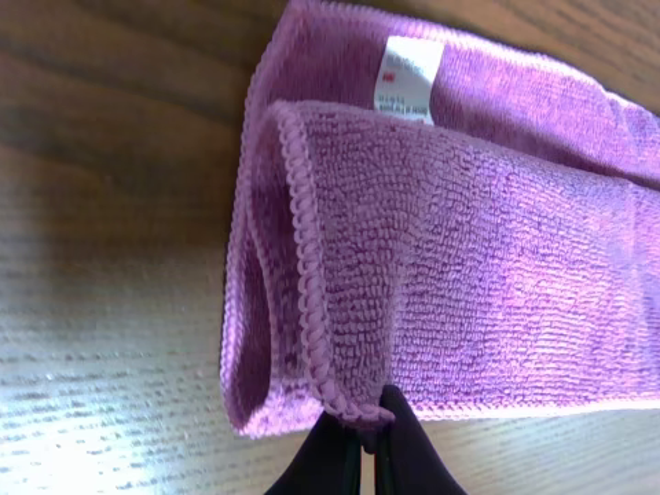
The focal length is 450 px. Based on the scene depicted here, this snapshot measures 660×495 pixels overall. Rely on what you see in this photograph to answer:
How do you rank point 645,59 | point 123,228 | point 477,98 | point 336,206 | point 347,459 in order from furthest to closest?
point 645,59 > point 477,98 > point 123,228 > point 336,206 > point 347,459

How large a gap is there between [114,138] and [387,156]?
63mm

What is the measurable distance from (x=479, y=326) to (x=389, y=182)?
4.9cm

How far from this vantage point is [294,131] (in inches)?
3.56

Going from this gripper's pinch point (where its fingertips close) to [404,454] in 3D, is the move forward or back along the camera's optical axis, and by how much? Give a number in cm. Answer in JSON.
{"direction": "back", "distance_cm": 3.2}

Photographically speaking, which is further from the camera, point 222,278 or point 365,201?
point 222,278

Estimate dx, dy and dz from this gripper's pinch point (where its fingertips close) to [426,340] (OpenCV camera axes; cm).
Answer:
(1.7, -1.1, 1.3)

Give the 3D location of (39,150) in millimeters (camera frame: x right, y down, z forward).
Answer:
(-63, -21, 101)

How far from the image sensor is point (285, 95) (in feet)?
0.384

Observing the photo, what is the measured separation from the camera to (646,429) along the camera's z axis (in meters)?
0.265

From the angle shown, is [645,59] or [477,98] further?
[645,59]

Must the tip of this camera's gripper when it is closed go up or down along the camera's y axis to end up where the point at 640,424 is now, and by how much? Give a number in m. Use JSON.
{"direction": "down", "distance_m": 0.075}

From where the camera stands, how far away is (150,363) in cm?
12.0

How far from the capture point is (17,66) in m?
0.096

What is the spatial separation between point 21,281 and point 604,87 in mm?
216

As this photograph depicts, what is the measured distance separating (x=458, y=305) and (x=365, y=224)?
39 mm

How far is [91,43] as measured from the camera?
101 millimetres

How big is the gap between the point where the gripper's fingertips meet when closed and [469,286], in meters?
0.044

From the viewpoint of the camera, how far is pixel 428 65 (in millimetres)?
132

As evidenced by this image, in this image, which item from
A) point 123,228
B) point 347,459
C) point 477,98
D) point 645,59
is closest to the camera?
point 347,459

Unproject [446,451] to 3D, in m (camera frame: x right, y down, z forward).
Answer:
(0.048, 0.084, 0.180)

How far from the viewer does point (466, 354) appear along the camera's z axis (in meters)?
0.116

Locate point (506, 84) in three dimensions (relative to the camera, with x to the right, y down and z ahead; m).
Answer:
(0.060, -0.055, 0.147)

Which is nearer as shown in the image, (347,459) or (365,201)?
(347,459)

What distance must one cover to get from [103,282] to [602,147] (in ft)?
0.596

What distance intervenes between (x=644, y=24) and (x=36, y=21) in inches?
8.87

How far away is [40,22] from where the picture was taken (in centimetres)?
9.7
